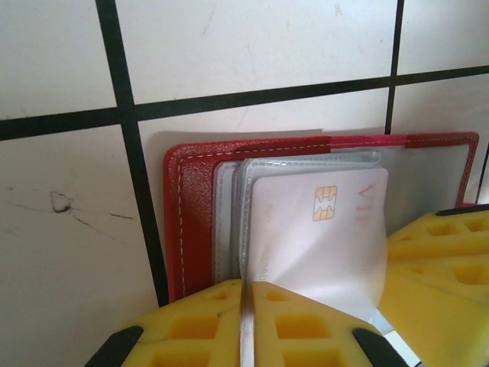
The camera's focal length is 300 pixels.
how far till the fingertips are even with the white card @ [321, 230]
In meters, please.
0.014 meters in the pointing direction.
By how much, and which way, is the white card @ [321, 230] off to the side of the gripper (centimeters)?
Approximately 2.4 centimeters to the right.
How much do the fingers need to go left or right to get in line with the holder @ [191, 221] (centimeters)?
1.6 centimeters to the left or so.
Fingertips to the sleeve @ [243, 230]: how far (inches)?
0.9 inches.
